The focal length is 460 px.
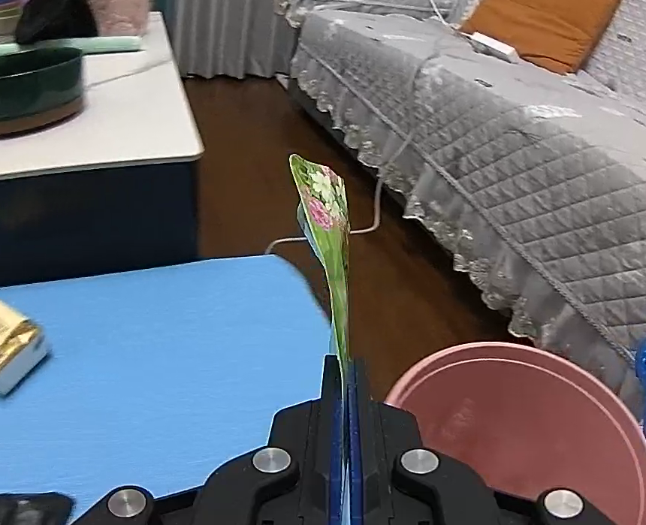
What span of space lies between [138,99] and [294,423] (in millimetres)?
457

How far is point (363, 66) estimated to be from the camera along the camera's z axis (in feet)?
3.703

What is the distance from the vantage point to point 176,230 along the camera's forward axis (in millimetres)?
374

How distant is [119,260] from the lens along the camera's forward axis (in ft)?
1.201

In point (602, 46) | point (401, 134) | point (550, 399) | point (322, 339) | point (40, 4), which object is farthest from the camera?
point (602, 46)

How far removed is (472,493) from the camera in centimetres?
6.3

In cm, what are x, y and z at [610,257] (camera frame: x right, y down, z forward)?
(39.2, -0.5, 54.6)

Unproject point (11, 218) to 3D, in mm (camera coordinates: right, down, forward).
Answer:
(-247, -33, 306)

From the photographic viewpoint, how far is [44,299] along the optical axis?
324 mm

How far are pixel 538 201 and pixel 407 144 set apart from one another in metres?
0.396

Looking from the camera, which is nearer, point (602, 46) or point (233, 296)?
point (233, 296)

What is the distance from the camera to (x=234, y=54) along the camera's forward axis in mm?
2016

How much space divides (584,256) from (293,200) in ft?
2.448

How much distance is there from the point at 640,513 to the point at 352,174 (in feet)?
3.803

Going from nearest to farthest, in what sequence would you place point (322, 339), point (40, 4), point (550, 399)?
1. point (322, 339)
2. point (550, 399)
3. point (40, 4)

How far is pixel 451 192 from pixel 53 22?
2.528ft

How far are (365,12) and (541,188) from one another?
125.2 centimetres

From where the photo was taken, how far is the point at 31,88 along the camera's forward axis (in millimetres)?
330

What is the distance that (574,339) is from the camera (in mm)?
620

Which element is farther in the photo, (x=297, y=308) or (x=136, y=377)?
(x=297, y=308)

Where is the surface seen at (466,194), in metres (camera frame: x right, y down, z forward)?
(0.264, -0.126, 0.821)

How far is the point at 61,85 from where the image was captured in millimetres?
355

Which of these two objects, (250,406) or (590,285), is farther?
(590,285)
